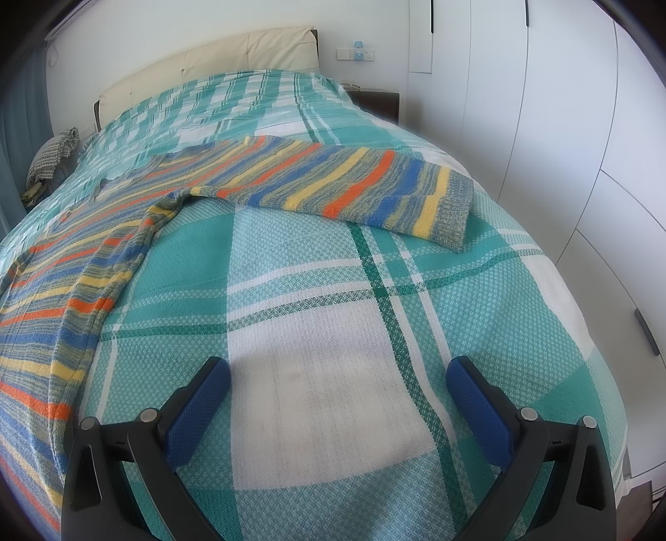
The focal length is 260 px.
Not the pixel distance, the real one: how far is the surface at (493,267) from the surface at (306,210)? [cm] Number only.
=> 12.2
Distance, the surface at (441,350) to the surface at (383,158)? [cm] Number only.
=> 17.3
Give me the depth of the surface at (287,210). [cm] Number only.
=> 16.7
